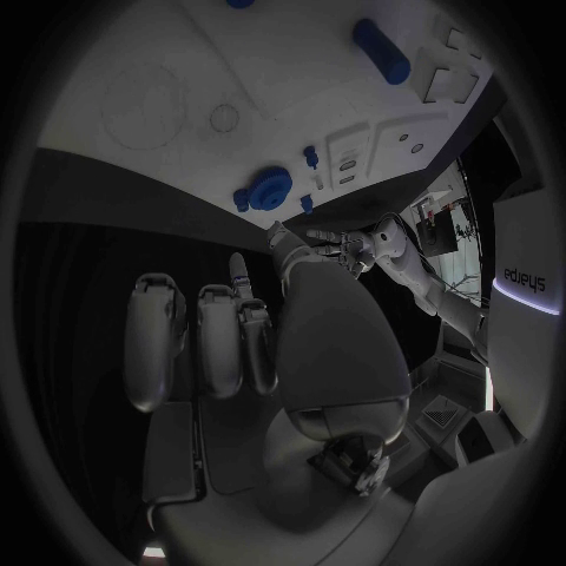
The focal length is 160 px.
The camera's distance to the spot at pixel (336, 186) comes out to 23.7 cm.
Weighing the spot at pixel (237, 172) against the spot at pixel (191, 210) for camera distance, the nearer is the spot at pixel (237, 172).
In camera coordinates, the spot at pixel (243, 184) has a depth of 18.7 cm.
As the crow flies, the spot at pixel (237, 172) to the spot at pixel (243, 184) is 2.4 cm.
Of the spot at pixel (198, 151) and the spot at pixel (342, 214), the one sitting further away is the spot at pixel (342, 214).
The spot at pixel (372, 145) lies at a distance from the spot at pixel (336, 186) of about 8.5 cm.
